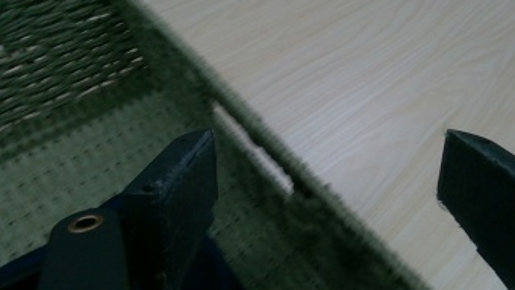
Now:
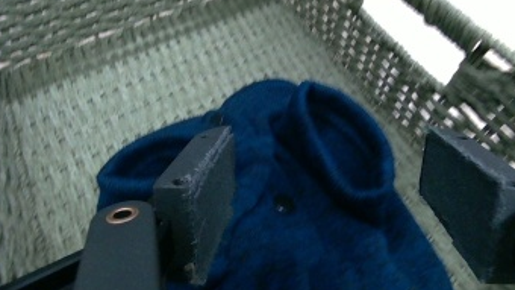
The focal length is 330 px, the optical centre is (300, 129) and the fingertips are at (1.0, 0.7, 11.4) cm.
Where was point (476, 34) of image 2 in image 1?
[291, 163]
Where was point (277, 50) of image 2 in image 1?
[154, 147]
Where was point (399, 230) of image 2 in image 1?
out of view
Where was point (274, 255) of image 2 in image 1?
out of view
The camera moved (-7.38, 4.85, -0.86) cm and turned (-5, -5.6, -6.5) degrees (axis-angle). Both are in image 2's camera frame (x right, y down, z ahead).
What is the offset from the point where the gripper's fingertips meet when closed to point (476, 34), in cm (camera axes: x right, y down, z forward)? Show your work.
Match in image 1: (291, 163)
Lens distortion: small
With the camera's turn undone = (291, 163) rotated by (5, 5.6, 6.5) degrees = (321, 135)
Parallax in x = 321 - 476 = -155 px
Pixels from centre = 321 - 300 = 21 px
Depth = (focal length * move right - pixels from centre * move ahead) / parallax = (330 * (-7.38) - 21 * (-0.86)) / (-155) = (-2435.4 - (-18.06)) / (-155) = -2417.34 / (-155) = 15.6 cm
Right of the camera = (x - centre x) * depth / focal length = (476 - 300) * 15.6 / 330 = 8.3 cm
Down from the camera = (y - centre y) * depth / focal length = (34 - 129) * 15.6 / 330 = -4.5 cm
From the fingertips = (right, down, depth) - fingertips = (8.3, -4.5, 15.6) - (1.0, 0.7, 11.4) = (7.3, -5.2, 4.2) cm
Between the fingers? no
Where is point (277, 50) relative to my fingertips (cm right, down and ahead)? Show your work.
Match in image 1: (154, 147)
Lens distortion: small
With the camera's turn undone = (154, 147) rotated by (5, 5.6, 6.5) degrees = (191, 104)
Parallax in x = 191 - 277 = -86 px
Pixels from centre = 191 - 300 = -109 px
Depth = (focal length * move right - pixels from centre * move ahead) / parallax = (330 * (-7.38) - (-109) * (-0.86)) / (-86) = (-2435.4 - 93.74) / (-86) = -2529.14 / (-86) = 29.4 cm
Right of the camera = (x - centre x) * depth / focal length = (277 - 300) * 29.4 / 330 = -2.0 cm
Down from the camera = (y - centre y) * depth / focal length = (50 - 129) * 29.4 / 330 = -7.0 cm
From the fingertips = (right, down, depth) - fingertips = (-2.0, -7.0, 29.4) - (1.0, 0.7, 11.4) = (-3.0, -7.7, 18.0) cm
Between the fingers? no
